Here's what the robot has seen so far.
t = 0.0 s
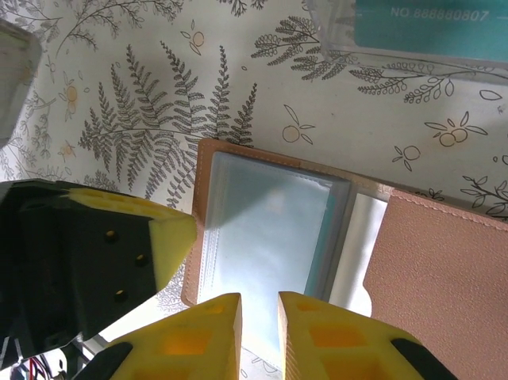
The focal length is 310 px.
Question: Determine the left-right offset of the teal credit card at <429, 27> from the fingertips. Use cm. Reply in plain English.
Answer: About 5.9 centimeters right.

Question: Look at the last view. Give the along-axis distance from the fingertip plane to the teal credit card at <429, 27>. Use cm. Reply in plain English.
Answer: Approx. 5.0 centimeters.

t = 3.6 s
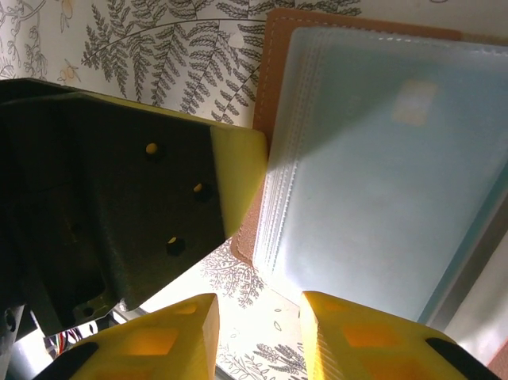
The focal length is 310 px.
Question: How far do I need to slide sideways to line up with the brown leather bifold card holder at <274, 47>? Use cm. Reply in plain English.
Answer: That's 0.5 centimeters right.

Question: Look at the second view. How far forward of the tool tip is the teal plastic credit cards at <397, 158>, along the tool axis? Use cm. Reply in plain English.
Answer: 1.1 centimeters or so.

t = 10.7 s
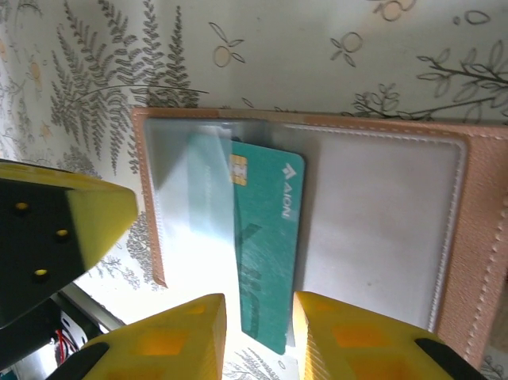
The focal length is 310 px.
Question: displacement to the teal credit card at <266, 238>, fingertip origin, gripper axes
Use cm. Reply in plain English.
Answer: Move the gripper 0.3 centimeters right, 0.2 centimeters up and 3.4 centimeters forward.

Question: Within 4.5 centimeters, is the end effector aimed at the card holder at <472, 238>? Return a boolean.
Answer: false

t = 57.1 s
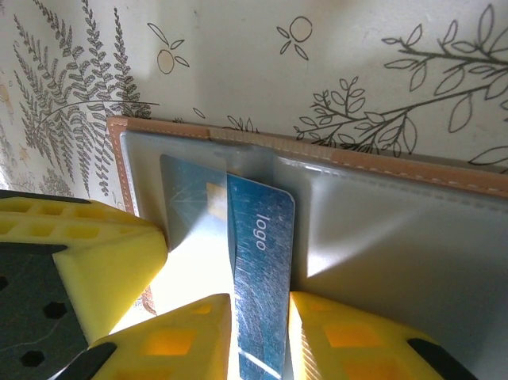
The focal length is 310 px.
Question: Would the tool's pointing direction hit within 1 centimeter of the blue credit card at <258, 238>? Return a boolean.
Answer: false

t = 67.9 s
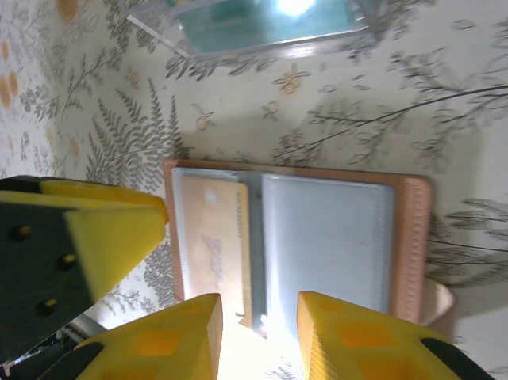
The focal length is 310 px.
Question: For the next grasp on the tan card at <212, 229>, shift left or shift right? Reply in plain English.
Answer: Hmm, left.

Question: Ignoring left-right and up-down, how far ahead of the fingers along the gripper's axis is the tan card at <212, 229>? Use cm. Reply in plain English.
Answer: Approx. 8.4 centimeters.

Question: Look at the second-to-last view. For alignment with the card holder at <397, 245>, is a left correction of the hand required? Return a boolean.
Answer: false

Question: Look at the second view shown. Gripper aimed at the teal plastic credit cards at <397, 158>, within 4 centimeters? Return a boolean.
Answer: false

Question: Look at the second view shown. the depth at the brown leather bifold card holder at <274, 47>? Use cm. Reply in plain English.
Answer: About 10.7 centimeters.

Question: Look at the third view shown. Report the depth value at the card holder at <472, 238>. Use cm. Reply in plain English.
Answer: About 8.7 centimeters from the camera.

